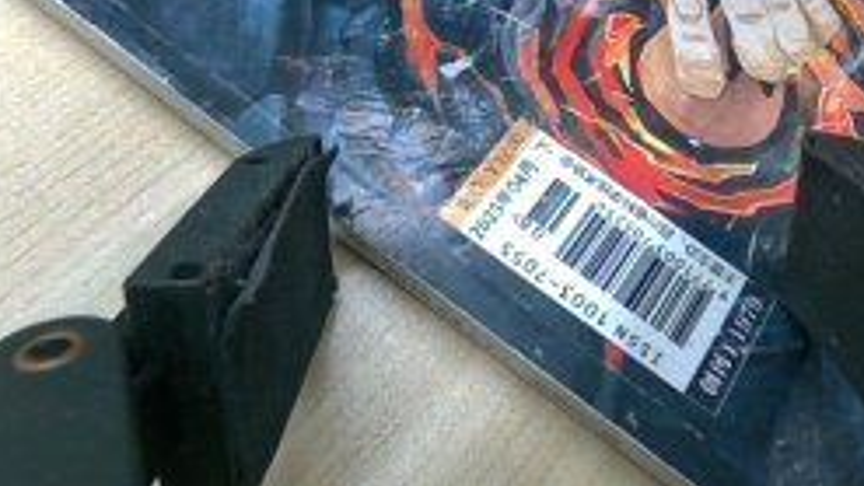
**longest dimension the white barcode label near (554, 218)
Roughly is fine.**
Roughly 4 centimetres.

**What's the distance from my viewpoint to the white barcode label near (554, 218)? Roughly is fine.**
Roughly 11 centimetres.

